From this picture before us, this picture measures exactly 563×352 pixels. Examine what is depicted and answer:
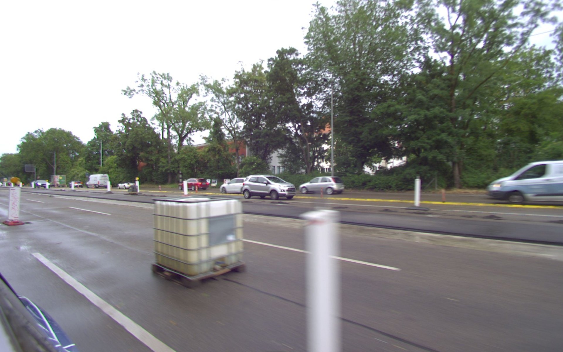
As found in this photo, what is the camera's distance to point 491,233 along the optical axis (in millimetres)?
7316

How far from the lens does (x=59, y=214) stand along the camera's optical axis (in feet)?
45.5

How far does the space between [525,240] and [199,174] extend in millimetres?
43505

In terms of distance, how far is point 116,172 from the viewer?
186ft

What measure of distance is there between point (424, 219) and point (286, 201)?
33.6ft

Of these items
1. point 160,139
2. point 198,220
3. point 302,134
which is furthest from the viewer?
point 160,139

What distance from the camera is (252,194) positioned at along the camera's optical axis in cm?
1994

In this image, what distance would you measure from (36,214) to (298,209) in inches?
497

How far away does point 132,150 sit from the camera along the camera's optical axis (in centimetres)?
4917

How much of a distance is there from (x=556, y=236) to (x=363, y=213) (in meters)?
5.47

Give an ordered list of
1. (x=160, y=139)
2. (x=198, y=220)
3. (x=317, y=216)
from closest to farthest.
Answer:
(x=317, y=216), (x=198, y=220), (x=160, y=139)

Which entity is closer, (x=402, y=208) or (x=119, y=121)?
(x=402, y=208)

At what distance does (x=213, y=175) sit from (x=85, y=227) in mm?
31698

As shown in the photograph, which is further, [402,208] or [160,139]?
[160,139]

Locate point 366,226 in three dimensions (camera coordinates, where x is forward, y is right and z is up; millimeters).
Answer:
(9045, 2748, -1533)

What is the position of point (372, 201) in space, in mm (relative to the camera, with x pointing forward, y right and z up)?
(16808, 5484, -1498)

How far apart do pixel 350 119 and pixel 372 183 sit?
5.60 metres

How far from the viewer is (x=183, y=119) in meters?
41.7

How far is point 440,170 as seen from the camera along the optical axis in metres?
24.8

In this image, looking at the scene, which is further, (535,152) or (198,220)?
(198,220)

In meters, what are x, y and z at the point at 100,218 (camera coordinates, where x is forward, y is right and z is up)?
(12.13, -7.33, -1.73)

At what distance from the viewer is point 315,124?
2895 centimetres

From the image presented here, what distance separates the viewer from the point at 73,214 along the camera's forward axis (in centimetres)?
1381
